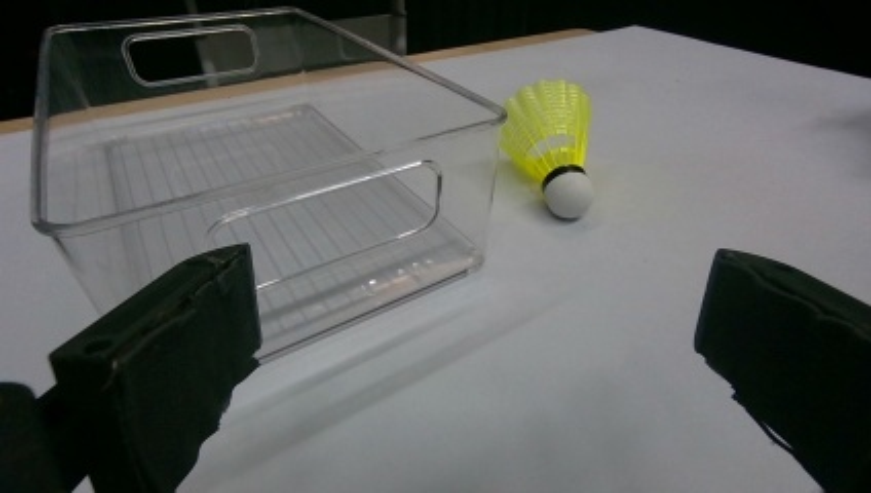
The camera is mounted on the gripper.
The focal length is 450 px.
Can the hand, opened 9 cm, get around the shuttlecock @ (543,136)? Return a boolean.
true
